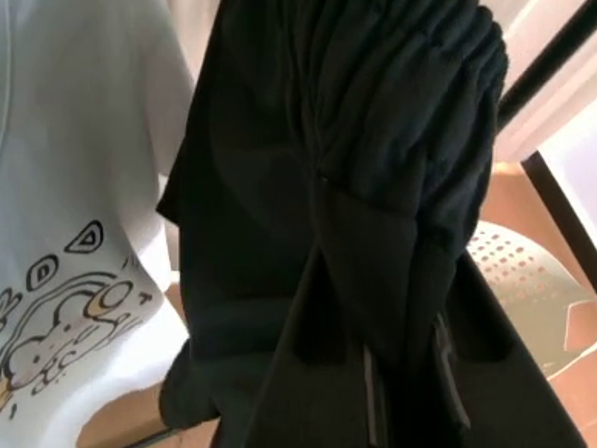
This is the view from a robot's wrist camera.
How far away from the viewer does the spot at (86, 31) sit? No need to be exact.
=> 305 mm
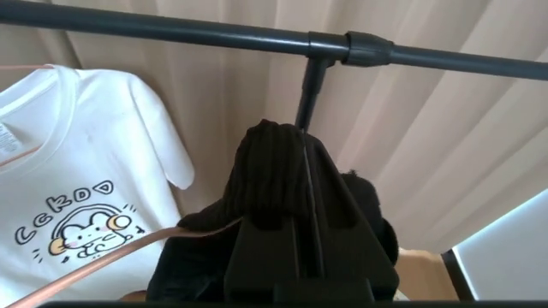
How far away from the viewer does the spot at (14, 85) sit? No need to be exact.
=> 379 mm
